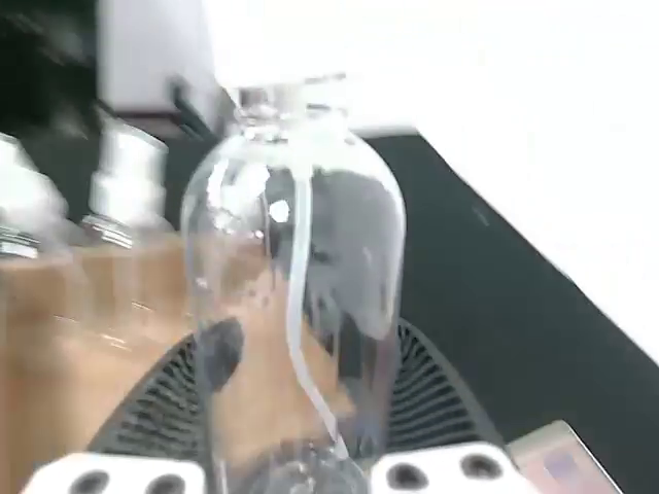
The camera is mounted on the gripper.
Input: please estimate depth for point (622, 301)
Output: 43.2 centimeters
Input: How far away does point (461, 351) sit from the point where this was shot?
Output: 34.9 centimeters
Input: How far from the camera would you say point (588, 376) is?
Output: 35.4 centimeters
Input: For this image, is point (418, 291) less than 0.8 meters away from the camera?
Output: Yes
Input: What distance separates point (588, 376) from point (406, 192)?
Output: 22.3 centimeters
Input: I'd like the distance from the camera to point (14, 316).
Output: 27.5 centimeters
